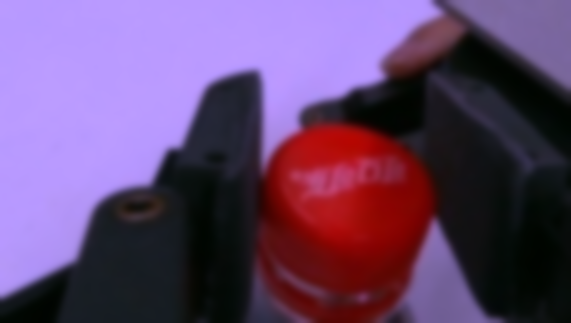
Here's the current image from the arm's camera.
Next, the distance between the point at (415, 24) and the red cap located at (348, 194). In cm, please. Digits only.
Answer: 43.1
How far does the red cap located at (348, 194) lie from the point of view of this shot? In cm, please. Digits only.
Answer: 9.5
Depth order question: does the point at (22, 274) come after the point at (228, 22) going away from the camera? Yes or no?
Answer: no
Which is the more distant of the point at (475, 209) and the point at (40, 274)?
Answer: point at (40, 274)
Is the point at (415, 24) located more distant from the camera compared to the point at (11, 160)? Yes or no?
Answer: yes
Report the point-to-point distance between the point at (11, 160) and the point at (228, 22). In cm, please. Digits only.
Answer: 19.3
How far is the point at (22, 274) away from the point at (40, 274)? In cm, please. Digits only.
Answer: 0.8
